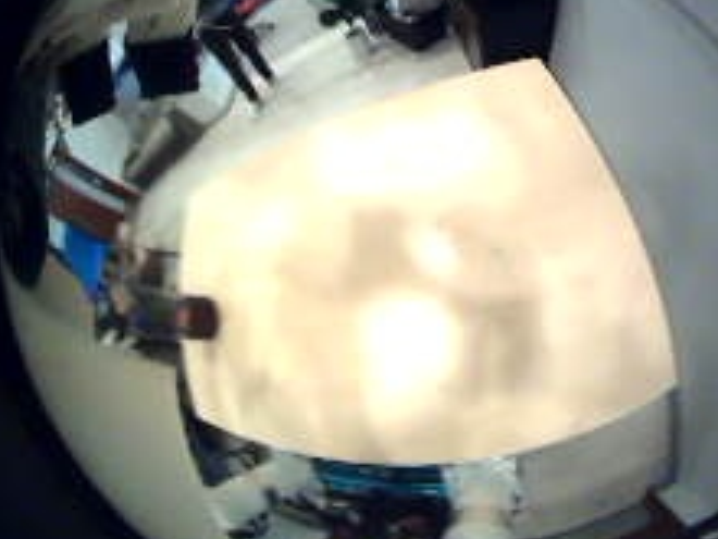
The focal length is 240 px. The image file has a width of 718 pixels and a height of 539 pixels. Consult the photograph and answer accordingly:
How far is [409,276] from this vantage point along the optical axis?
0.430 m

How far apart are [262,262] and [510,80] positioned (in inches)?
28.13

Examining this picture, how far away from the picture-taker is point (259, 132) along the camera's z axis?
1.937 meters

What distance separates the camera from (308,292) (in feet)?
1.738

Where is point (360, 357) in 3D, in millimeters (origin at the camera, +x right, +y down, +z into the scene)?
(-2, 162, 463)

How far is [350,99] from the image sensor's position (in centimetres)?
152.1

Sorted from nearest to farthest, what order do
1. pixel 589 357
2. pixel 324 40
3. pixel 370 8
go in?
pixel 589 357
pixel 370 8
pixel 324 40

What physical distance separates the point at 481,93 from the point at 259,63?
95.57 inches

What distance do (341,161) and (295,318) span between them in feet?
1.155

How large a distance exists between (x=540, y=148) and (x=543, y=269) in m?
0.227

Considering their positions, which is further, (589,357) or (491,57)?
(491,57)

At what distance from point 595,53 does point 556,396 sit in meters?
1.188

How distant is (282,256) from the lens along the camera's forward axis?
575 mm

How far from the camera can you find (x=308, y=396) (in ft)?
1.686

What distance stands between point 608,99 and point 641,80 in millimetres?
229

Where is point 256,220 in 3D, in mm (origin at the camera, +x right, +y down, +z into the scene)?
(-271, -113, 636)

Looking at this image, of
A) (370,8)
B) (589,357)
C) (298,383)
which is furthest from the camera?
(370,8)

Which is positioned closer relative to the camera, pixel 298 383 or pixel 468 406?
pixel 468 406

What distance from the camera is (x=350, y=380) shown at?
0.470 meters

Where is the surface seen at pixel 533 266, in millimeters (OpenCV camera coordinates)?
(273, 9, 329)

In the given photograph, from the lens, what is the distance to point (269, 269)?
0.591 m

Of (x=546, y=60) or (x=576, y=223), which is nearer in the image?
(x=576, y=223)

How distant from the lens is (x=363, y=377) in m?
0.458
